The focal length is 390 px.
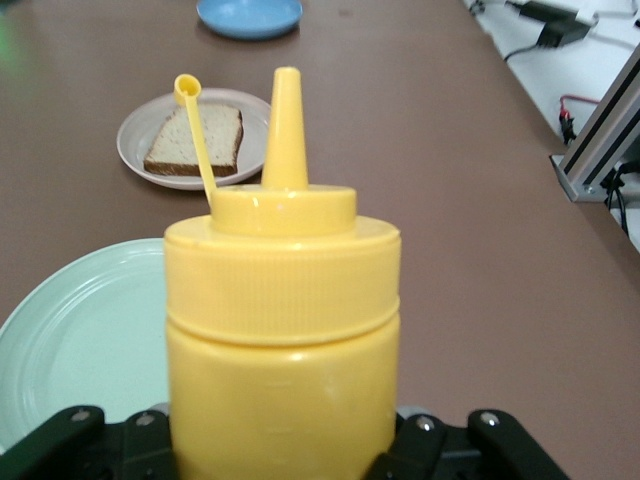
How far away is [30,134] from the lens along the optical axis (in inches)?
19.35

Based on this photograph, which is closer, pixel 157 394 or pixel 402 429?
pixel 402 429

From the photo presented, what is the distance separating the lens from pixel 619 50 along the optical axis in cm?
77.6

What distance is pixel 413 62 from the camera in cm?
67.9

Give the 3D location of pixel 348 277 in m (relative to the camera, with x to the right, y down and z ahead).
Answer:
(0.005, 0.007, 0.080)

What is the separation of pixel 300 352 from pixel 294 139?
0.162 ft

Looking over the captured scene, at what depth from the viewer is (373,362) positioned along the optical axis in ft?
0.289

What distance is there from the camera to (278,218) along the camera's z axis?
8.2cm

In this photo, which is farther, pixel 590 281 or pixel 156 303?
pixel 590 281

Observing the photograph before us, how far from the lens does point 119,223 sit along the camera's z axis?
403 millimetres

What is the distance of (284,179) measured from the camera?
0.093 m

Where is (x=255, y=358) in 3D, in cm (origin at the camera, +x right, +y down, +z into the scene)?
(-1.4, 2.4, 7.9)

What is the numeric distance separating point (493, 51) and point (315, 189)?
2.623 feet

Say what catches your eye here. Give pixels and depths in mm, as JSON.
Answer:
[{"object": "bottle", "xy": [282, 330], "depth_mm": 78}]

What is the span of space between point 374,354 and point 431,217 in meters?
0.367

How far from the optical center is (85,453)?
9.7 centimetres

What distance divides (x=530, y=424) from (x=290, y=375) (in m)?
0.296

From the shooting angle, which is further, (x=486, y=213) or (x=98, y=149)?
(x=98, y=149)
